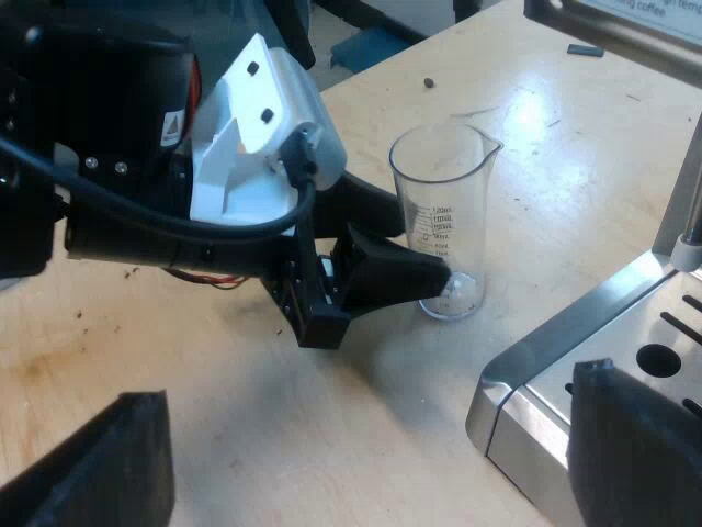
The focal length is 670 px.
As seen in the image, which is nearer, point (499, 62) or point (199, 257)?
point (199, 257)

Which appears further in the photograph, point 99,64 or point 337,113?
point 337,113

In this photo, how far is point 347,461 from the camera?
1.179 ft

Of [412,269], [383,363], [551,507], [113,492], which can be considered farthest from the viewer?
[383,363]

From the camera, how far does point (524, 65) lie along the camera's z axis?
23.61 inches

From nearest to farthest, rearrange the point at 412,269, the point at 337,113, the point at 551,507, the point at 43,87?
the point at 43,87 → the point at 551,507 → the point at 412,269 → the point at 337,113

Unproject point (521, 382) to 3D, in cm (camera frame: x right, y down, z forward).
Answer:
(7.4, 4.9, 31.0)

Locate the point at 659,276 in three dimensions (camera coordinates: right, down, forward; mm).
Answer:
(151, 0, 342)

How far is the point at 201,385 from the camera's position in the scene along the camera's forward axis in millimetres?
409

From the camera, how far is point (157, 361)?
0.428 meters

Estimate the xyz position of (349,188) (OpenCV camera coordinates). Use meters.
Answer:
(-0.006, -0.049, 0.377)

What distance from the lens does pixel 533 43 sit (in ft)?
2.043

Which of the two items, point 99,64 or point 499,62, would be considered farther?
point 499,62

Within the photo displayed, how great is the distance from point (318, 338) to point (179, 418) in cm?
13.9

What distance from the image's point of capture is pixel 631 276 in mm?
348

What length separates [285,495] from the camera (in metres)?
0.352

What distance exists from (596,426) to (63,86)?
8.69 inches

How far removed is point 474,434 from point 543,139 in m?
0.275

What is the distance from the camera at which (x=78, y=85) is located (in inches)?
9.64

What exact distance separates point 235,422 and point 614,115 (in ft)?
1.217

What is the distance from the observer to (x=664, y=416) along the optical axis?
0.087 metres

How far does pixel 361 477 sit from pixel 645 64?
0.827 ft

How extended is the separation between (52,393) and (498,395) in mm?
281
